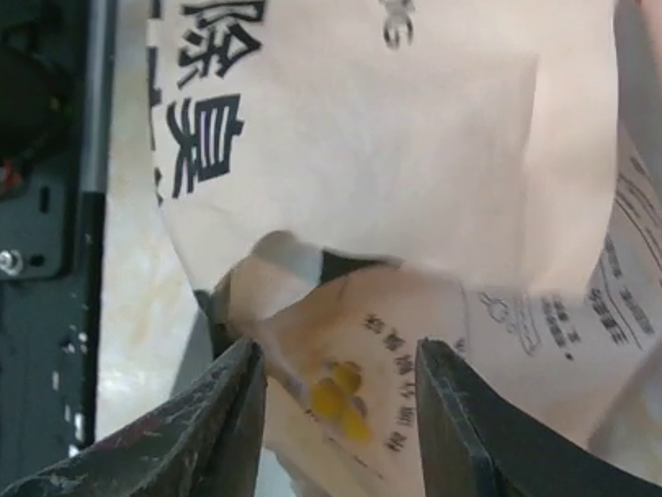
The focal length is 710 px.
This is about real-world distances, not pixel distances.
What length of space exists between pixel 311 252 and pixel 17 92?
0.298 meters

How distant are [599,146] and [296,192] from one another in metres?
0.060

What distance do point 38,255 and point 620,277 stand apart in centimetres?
32.4

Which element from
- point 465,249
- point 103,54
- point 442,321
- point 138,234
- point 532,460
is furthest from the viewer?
point 103,54

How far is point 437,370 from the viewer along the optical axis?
12.4 cm

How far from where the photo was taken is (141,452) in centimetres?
8.9

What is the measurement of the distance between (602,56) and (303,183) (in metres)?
0.064

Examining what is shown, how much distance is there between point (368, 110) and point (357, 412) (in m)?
0.065

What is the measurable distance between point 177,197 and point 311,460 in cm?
6.3

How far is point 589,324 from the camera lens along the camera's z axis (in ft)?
0.626

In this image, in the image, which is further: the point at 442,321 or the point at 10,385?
the point at 10,385

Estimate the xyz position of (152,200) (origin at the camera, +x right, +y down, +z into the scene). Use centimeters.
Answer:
(-9.7, -2.6, 39.3)

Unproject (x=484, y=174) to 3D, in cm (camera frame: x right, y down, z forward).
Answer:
(3.1, -1.5, 14.1)

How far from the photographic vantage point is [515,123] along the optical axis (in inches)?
5.54

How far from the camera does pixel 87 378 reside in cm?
39.0

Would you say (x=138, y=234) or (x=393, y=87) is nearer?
(x=393, y=87)

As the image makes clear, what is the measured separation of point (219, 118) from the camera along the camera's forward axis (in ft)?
0.498

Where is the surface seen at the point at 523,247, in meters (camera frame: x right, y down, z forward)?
(0.039, 0.000, 0.142)

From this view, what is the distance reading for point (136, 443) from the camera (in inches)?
3.61

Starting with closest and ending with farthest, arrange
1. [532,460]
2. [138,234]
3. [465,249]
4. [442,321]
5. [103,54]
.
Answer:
[532,460] → [465,249] → [442,321] → [138,234] → [103,54]

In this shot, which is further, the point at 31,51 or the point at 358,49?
the point at 31,51

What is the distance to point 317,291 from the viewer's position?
15.6 cm

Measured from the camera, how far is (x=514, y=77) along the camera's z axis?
141mm
